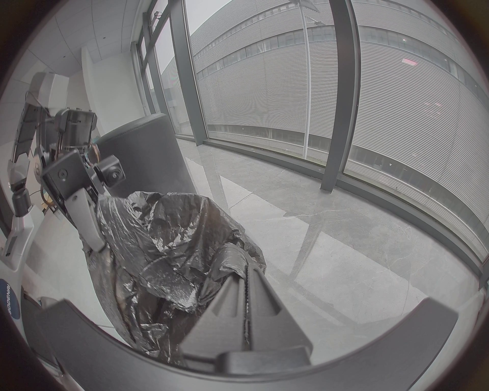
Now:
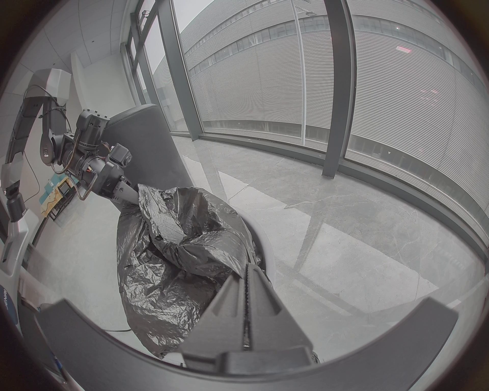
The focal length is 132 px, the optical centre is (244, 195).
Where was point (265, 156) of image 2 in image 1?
[267, 166]
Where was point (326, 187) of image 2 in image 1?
[324, 201]
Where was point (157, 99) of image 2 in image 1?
[164, 100]
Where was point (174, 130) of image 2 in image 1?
[179, 133]
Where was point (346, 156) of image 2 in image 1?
[345, 170]
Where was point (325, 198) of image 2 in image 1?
[322, 211]
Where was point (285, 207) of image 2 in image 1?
[283, 218]
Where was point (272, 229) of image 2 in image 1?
[269, 239]
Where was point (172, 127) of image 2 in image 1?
[177, 130]
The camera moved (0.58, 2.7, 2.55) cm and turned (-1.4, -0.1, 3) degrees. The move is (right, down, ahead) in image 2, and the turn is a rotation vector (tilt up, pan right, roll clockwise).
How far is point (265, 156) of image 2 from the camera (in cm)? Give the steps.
Same point in image 1: (267, 166)
Lens distortion: small
With the camera's turn undone = (267, 166) rotated by (1.4, 0.1, -3) degrees = (266, 161)
Parallax in y = 161 − 156 = 5 px, too small to triangulate
Estimated depth ≈ 75.1 cm
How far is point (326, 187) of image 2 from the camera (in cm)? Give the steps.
Same point in image 1: (324, 201)
Lens distortion: too large to triangulate
Estimated depth ≈ 48.6 cm
